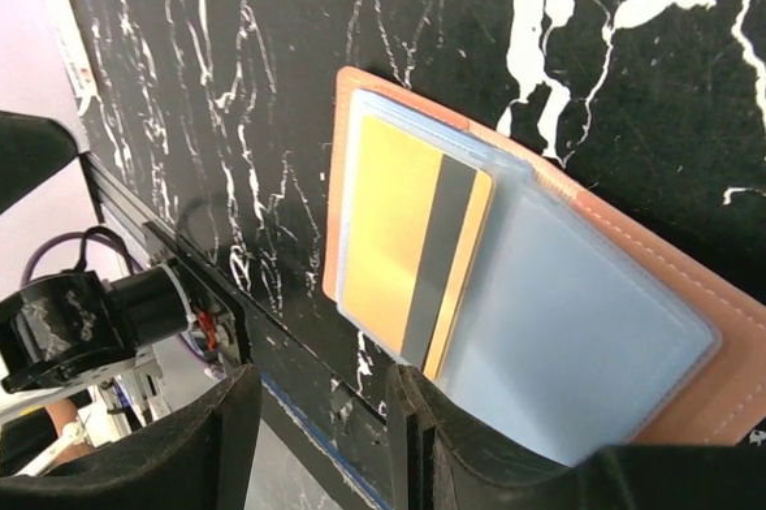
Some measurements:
How far away from the viewer does the yellow-orange credit card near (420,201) sit? 0.165 meters.
I need to line up with the card holder near (652,346). How far sideways? Right 0.073 meters.
Is the yellow-orange credit card to your left, gripper-wise? (Y/N) N.
